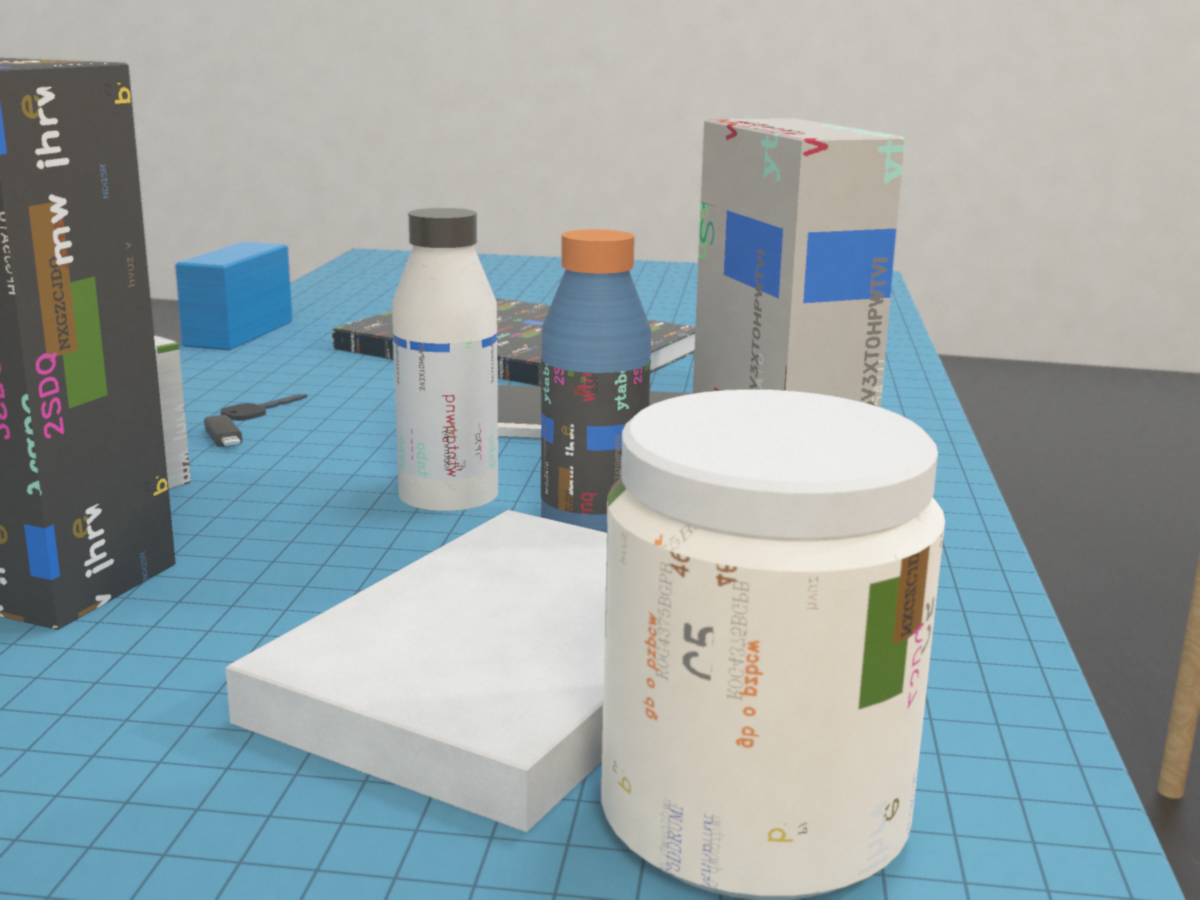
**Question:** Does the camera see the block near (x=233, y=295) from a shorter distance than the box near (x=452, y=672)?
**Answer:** no

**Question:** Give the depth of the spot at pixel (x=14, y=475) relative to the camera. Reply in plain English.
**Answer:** It's roughly 45.8 cm from the lens.

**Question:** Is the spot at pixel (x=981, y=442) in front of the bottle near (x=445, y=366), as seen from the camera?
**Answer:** no

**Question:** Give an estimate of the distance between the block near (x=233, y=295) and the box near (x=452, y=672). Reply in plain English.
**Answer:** It comes to 51.7 cm.

